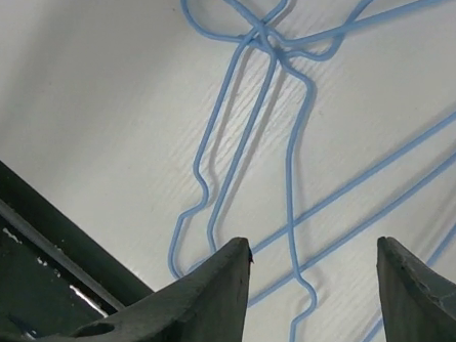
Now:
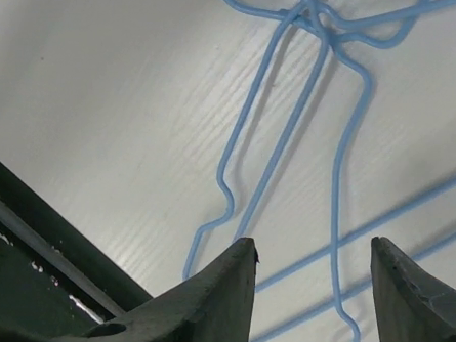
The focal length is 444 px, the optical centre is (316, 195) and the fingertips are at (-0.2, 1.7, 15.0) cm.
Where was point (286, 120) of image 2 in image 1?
[246, 121]
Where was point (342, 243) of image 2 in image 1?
[297, 222]
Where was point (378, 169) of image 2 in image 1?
[323, 158]
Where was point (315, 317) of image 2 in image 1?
[281, 287]
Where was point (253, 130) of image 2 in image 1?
[222, 132]
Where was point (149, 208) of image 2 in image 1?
[138, 202]
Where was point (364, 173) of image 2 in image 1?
[312, 161]
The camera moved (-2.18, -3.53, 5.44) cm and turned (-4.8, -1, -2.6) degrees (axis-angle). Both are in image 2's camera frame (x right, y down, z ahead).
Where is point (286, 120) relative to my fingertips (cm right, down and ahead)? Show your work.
In image 1: (246, 121)
Lens distortion: small
Without the rotation = (246, 121) rotated by (4.8, 1, 2.6) degrees = (257, 79)
Shift in y = 79 - 120 = -41 px
Pixels from centre = 79 - 195 = -116 px
Depth = (focal length · move down - pixels from centre · move ahead) / shift = (444 · (-3.53) - (-116) · 5.44) / (-41) = (-1567.32 - (-631.04)) / (-41) = -936.28 / (-41) = 22.8 cm
Right of the camera = (x - centre x) · depth / focal length = (286 - 316) · 22.8 / 444 = -1.5 cm
Down from the camera = (y - centre y) · depth / focal length = (120 - 195) · 22.8 / 444 = -3.9 cm
From the fingertips = (right, down, depth) - fingertips = (-1.5, -3.9, 22.8) - (-0.2, 1.7, 15.0) = (-1.3, -5.6, 7.8) cm
Between the fingers? no
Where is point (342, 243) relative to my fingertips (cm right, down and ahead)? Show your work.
In image 1: (297, 222)
Lens distortion: small
Without the rotation = (297, 222) rotated by (4.8, 1, 2.6) degrees = (304, 184)
Shift in y = 184 - 243 = -59 px
Pixels from centre = 184 - 195 = -11 px
Depth = (focal length · move down - pixels from centre · move ahead) / shift = (444 · (-3.53) - (-11) · 5.44) / (-59) = (-1567.32 - (-59.84)) / (-59) = -1507.48 / (-59) = 25.6 cm
Right of the camera = (x - centre x) · depth / focal length = (342 - 316) · 25.6 / 444 = 1.5 cm
Down from the camera = (y - centre y) · depth / focal length = (243 - 195) · 25.6 / 444 = 2.8 cm
From the fingertips = (right, down, depth) - fingertips = (1.5, 2.8, 25.6) - (-0.2, 1.7, 15.0) = (1.7, 1.1, 10.6) cm
Between the fingers? no
